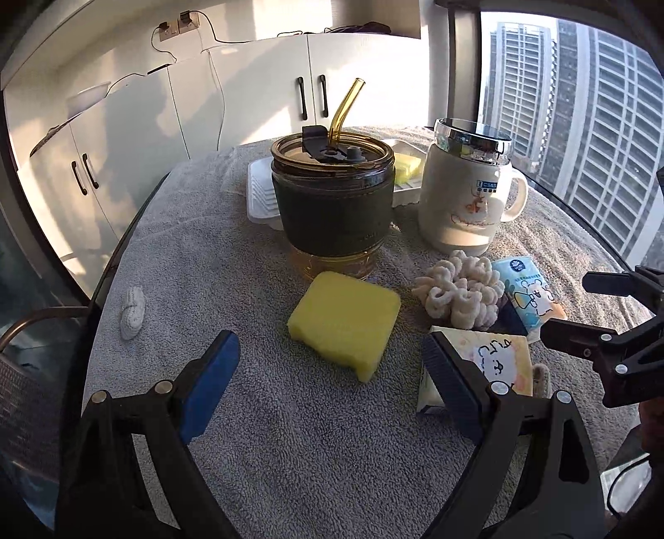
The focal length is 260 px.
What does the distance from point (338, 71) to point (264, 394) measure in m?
0.757

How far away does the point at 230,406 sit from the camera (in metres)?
0.144

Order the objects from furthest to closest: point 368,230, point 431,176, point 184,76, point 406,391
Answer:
point 184,76, point 431,176, point 368,230, point 406,391

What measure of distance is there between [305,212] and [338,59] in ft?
2.167

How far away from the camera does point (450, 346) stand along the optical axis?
0.091m

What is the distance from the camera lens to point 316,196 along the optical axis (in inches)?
5.88

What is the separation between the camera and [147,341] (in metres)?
0.179

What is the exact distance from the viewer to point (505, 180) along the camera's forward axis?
174 mm

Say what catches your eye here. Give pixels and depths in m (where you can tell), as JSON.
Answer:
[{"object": "small white knitted roll", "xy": [133, 312], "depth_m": 0.181}, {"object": "blue tissue pack", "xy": [527, 290], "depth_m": 0.160}, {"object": "yellow sponge", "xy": [344, 319], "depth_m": 0.162}, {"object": "yellow tissue pack", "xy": [493, 365], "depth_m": 0.125}, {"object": "lidded white mug", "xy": [464, 194], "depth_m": 0.187}, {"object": "white tray", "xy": [259, 199]}]

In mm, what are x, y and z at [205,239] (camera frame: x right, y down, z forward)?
(-151, -32, 284)

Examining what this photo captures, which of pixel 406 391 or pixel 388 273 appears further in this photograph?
pixel 388 273

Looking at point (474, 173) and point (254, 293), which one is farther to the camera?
point (254, 293)

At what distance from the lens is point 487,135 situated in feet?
0.535

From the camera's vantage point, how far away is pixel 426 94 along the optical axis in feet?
2.182

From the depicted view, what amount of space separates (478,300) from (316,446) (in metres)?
0.137

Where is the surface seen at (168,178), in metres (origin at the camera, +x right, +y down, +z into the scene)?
(-0.369, -0.198, 0.479)

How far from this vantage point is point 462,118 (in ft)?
2.200

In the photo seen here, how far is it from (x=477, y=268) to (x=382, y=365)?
0.335ft
